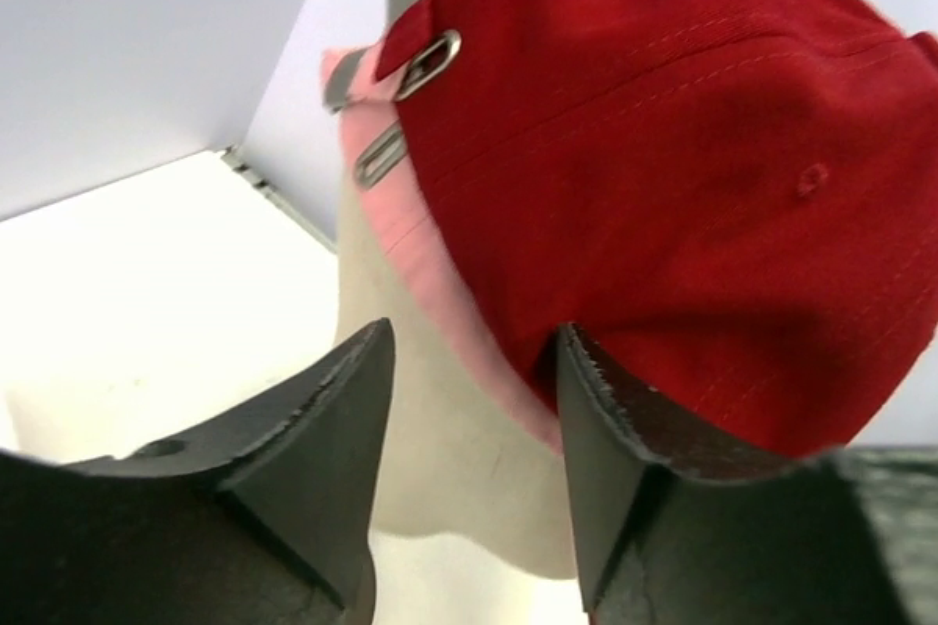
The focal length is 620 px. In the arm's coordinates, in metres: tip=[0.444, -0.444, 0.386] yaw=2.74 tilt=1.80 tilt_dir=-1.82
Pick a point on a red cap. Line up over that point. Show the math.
Red cap: pixel (682, 152)
Where the gripper would land: (476, 332)
Offset right in the image ≈ 0.018 m
Offset up in the image ≈ 0.016 m
Image right, in the arm's axes = (cos(yaw), sin(yaw)) = (cos(2.74), sin(2.74)) = (-0.920, 0.391)
Image up, in the arm's axes = (-sin(yaw), cos(yaw)) = (-0.391, -0.920)
Move = offset right × image right + offset up × image up = 0.018 × (-0.920, 0.391) + 0.016 × (-0.391, -0.920) = (-0.023, -0.008) m
Goal = tip + move = (0.444, -0.444) + (-0.023, -0.008) = (0.421, -0.452) m
Distance to move = √((-0.023)² + (-0.008)²) = 0.024 m
Lined up to begin with (within 0.02 m)? 0.024 ≥ 0.02, so no
